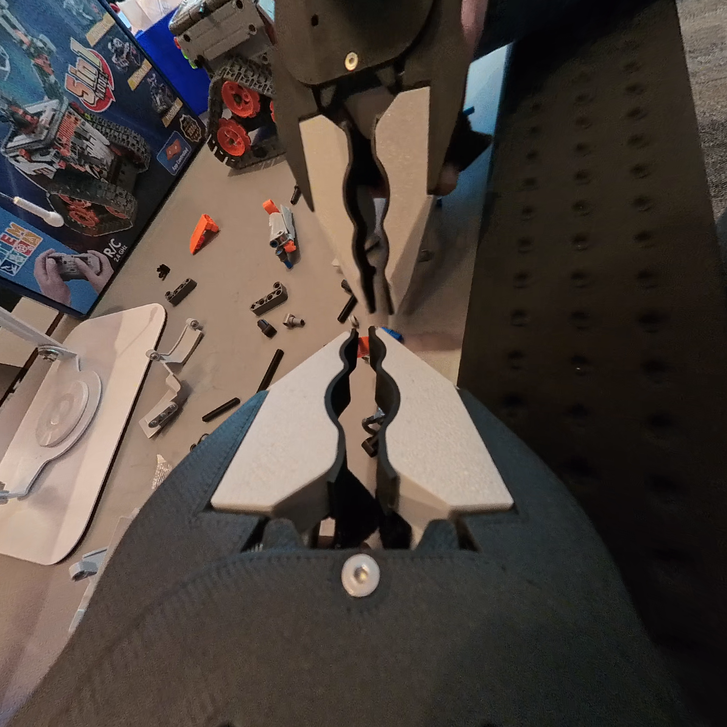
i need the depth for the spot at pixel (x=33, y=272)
Depth: 0.318 meters.
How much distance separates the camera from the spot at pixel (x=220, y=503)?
0.064 meters.
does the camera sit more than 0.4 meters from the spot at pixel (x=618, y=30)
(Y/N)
N.
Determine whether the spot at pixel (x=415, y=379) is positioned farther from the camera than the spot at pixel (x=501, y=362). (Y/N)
N.
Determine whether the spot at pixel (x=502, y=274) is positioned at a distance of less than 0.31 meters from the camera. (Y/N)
Y.
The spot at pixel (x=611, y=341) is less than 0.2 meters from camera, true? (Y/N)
Y.
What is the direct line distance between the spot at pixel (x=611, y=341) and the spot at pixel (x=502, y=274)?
About 0.057 meters apart.
